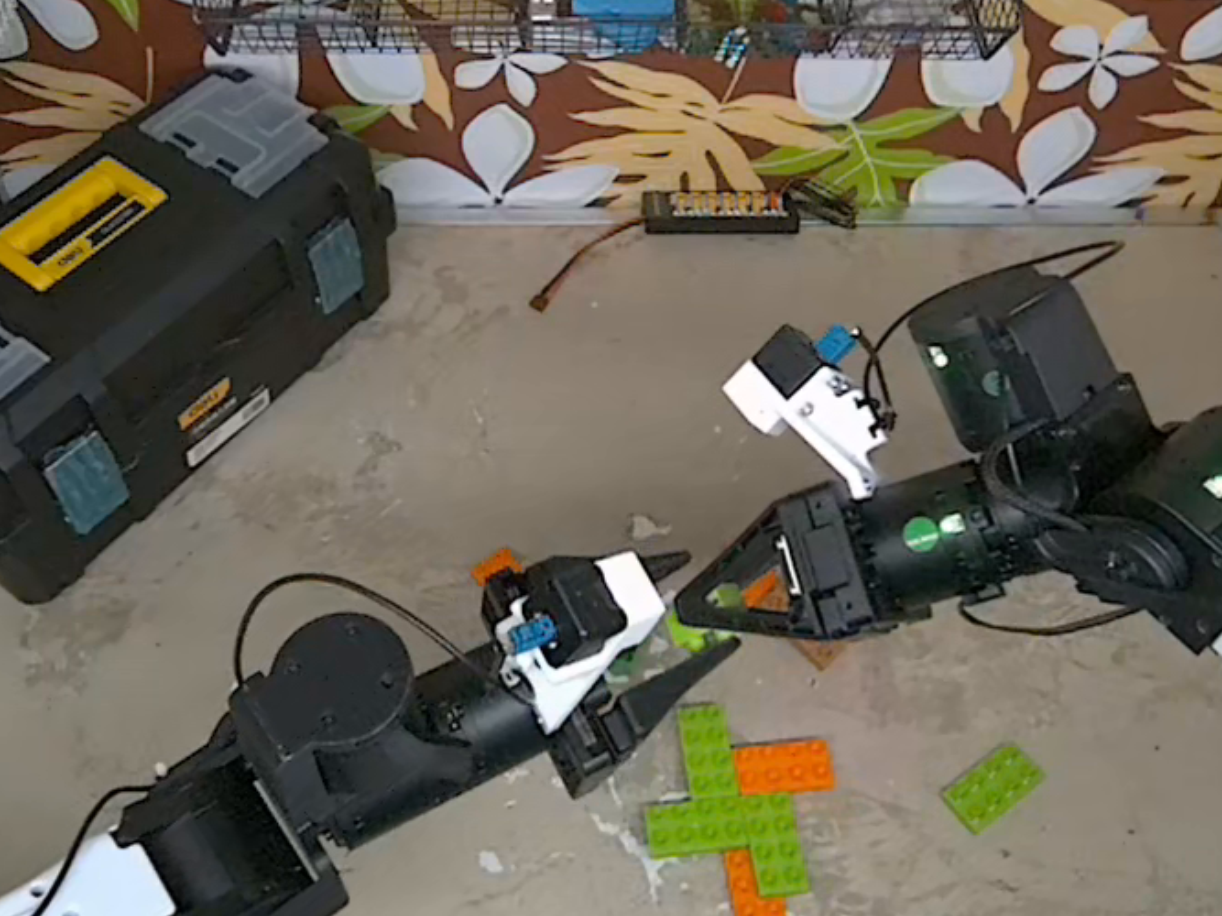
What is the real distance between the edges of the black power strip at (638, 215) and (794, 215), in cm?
14.2
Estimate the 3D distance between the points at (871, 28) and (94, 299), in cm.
59.1
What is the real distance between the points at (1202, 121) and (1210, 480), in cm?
81.3
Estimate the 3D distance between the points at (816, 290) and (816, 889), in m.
0.515
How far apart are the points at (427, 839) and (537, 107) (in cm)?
61.6
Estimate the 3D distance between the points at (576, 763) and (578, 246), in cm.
68.8
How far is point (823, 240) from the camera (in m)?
1.223
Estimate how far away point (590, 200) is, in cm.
127.0
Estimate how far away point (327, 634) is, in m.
0.543
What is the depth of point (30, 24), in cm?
110.9
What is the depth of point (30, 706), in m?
0.938
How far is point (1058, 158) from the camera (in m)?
1.220
